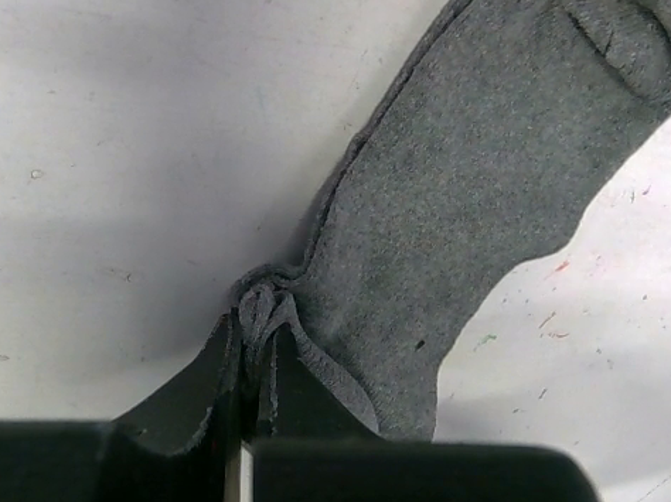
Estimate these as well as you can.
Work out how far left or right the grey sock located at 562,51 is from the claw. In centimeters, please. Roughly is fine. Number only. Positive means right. +8
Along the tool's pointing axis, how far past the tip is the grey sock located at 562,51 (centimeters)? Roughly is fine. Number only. 6
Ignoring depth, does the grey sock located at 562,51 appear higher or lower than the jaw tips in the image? higher
